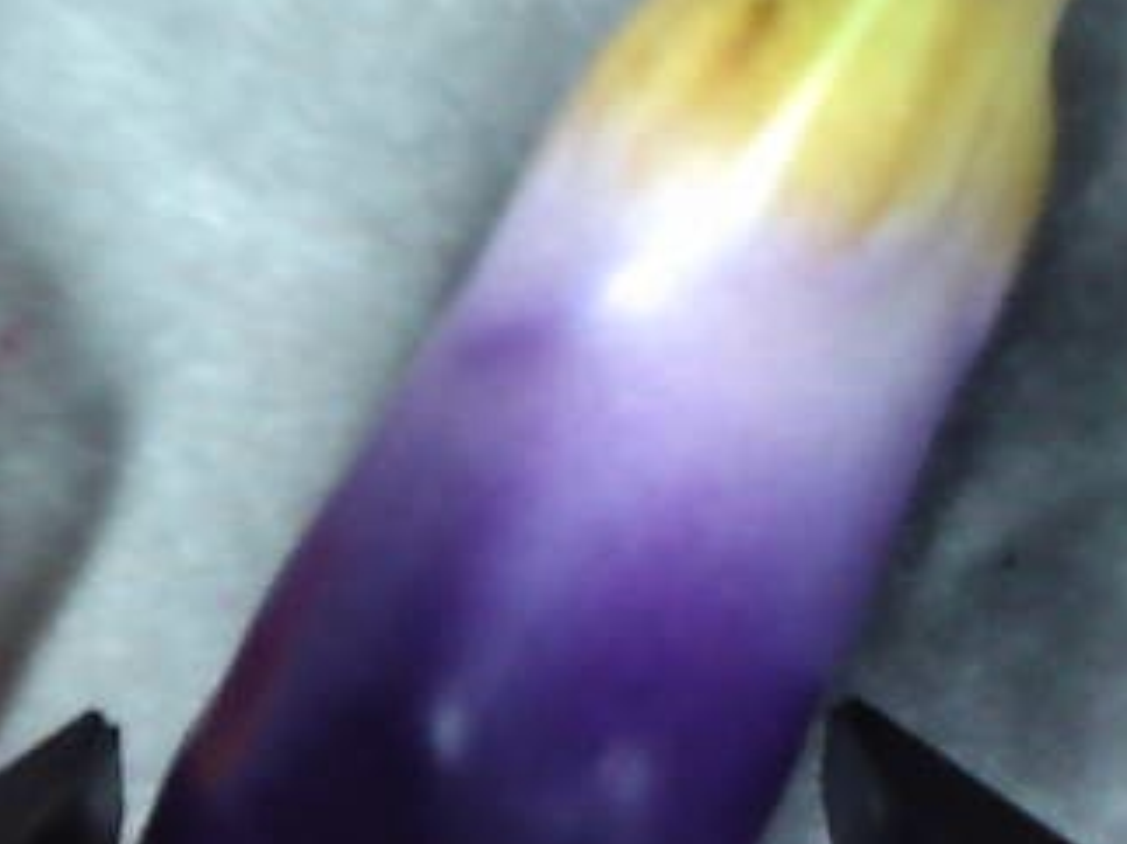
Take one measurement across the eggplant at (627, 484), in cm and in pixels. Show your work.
True size: about 3.5 cm
Opposite edges: (395, 386), (868, 587)
Apparent size = sqrt((868 - 395)^2 + (587 - 386)^2) = 514 px
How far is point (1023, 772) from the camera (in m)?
0.127
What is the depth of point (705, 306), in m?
0.098
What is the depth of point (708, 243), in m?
0.098
